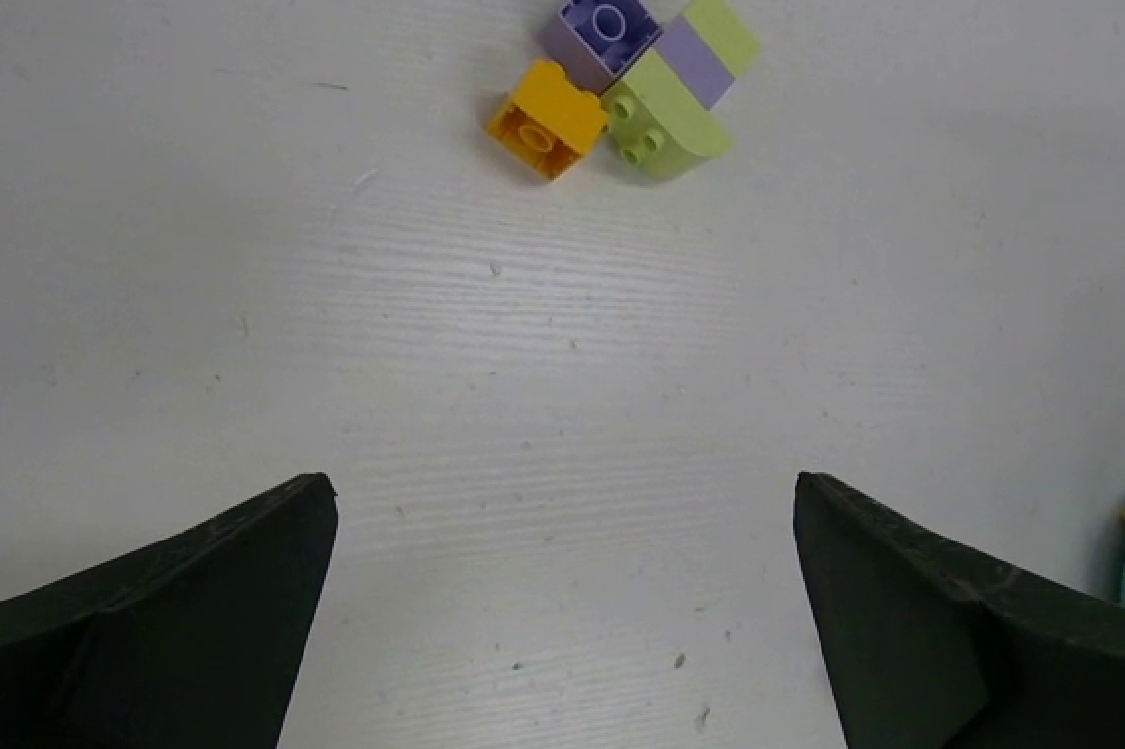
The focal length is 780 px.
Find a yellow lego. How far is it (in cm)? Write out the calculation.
Position in the image: (550, 123)
Edge pixels: (514, 92), (590, 149)
Apparent span = √((590 - 514)² + (149 - 92)²) = 95 px
True span ≈ 3.2 cm
Distance from the camera = focal length · true span / apparent span = 780 · 3.2 / 95 = 26.3 cm
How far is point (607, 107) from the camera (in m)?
0.29
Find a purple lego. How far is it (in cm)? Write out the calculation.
Position in the image: (598, 34)
Edge pixels: (569, 2), (629, 62)
Apparent span = √((629 - 569)² + (62 - 2)²) = 85 px
True span ≈ 3.1 cm
Distance from the camera = focal length · true span / apparent span = 780 · 3.1 / 85 = 28.4 cm
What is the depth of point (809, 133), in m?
0.35
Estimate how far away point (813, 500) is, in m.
0.14
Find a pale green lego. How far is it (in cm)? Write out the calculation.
Position in the image: (665, 133)
Edge pixels: (619, 80), (694, 167)
Apparent span = √((694 - 619)² + (167 - 80)²) = 115 px
True span ≈ 4.3 cm
Distance from the camera = focal length · true span / apparent span = 780 · 4.3 / 115 = 29.2 cm
